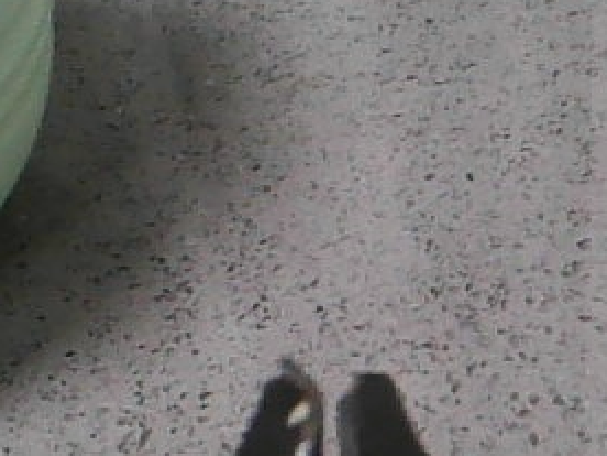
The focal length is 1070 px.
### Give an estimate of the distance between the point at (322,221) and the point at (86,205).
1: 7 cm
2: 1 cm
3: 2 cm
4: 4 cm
1

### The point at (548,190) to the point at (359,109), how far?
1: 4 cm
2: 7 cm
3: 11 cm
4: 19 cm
2

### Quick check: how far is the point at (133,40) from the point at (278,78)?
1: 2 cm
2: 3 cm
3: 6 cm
3

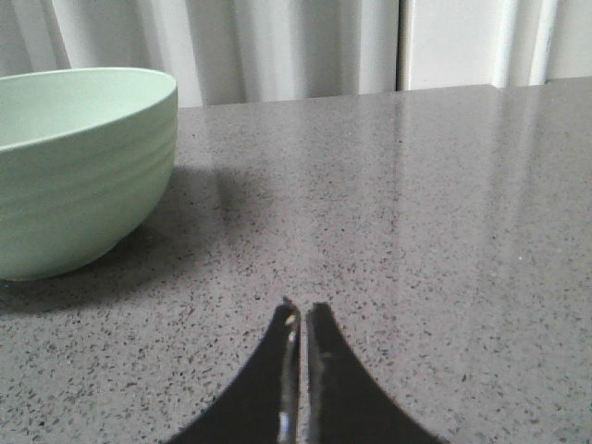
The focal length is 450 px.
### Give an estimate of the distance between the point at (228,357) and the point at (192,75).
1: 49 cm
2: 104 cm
1

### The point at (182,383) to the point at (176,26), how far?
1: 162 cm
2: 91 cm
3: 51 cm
3

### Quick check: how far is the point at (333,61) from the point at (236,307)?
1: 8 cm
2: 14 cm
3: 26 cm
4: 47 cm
4

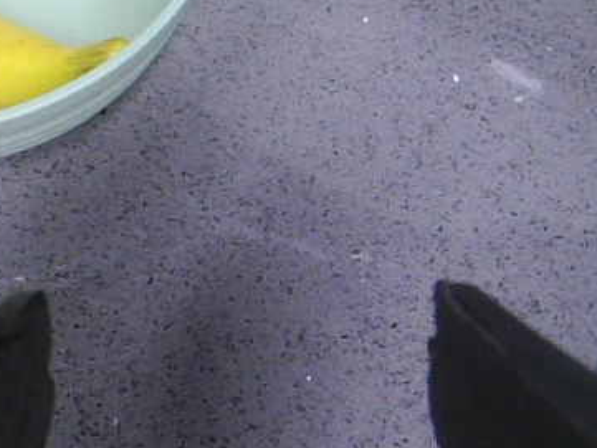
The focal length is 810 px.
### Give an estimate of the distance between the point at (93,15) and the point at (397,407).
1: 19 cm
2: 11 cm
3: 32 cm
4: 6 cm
1

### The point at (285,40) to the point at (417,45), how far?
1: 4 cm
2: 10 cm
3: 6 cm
3

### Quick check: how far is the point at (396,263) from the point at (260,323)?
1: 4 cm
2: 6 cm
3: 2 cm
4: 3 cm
2

